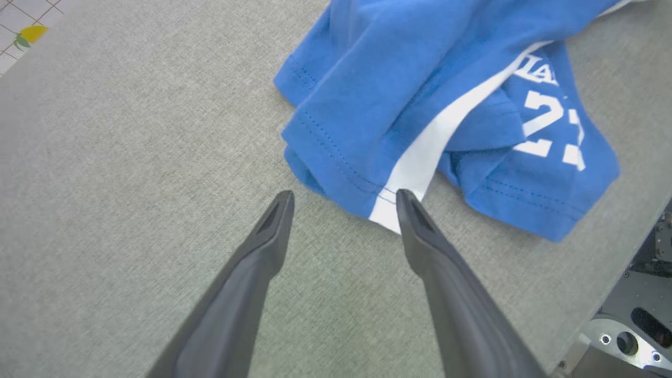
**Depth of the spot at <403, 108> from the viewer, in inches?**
4.7 in

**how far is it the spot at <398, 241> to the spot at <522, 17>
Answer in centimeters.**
12.6 cm

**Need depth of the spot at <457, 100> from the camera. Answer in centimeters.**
11.5 cm

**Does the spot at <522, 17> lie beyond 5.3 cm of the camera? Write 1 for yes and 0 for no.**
1

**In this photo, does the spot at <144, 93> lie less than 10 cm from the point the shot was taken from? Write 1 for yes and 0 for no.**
0

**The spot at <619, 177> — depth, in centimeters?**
14.2 cm

